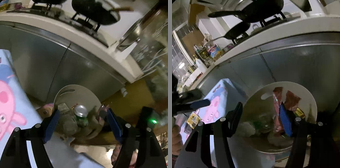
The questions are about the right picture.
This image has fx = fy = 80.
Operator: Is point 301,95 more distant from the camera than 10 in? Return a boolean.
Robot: False
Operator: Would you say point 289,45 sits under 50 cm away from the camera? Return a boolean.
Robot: True
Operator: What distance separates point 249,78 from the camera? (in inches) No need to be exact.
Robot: Estimated at 24 in.
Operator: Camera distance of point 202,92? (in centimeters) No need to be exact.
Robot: It's roughly 81 cm from the lens.
